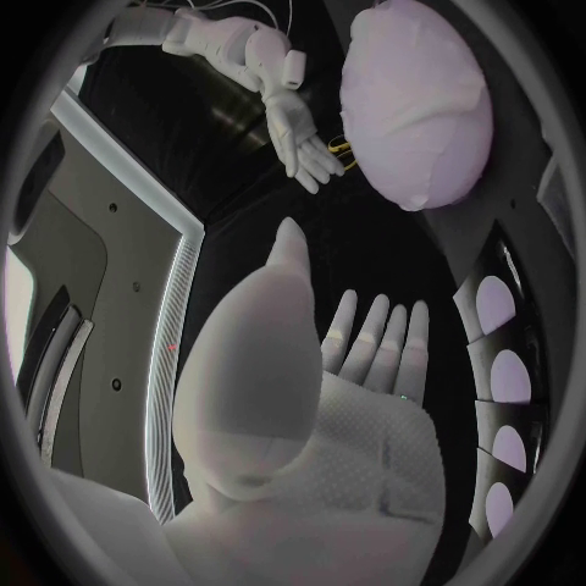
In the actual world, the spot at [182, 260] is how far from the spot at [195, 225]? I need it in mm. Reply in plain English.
The vector from the spot at [182, 260] to the spot at [195, 225] has a length of 354 mm.
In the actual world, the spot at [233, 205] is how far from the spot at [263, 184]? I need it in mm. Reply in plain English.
The vector from the spot at [233, 205] to the spot at [263, 184] has a length of 316 mm.
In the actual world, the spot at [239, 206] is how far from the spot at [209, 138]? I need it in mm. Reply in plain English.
The vector from the spot at [239, 206] to the spot at [209, 138] has a length of 517 mm.
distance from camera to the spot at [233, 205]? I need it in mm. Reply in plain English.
The spot at [233, 205] sits 1326 mm from the camera.
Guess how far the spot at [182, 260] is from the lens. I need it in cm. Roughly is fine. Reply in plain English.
Looking through the camera, the spot at [182, 260] is about 132 cm away.
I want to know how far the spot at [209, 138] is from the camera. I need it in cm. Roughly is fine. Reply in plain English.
The camera sees the spot at [209, 138] at a depth of 91 cm.
